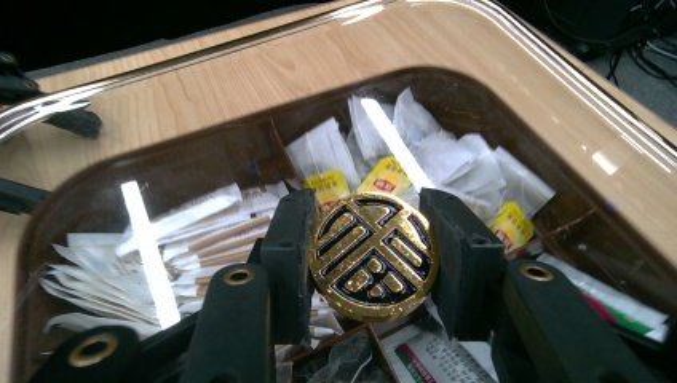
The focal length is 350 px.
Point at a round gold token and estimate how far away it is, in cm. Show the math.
Position in the image: (372, 260)
Opposite edges: (354, 195), (389, 319)
Size in the image = √((389 - 354)² + (319 - 195)²) = 129 px
Real size ≈ 3.4 cm
Distance = focal length × real size / size in the image = 350 × 3.4 / 129 = 9.2 cm
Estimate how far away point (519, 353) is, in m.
0.067
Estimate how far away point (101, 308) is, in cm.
14.7
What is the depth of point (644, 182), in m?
0.249
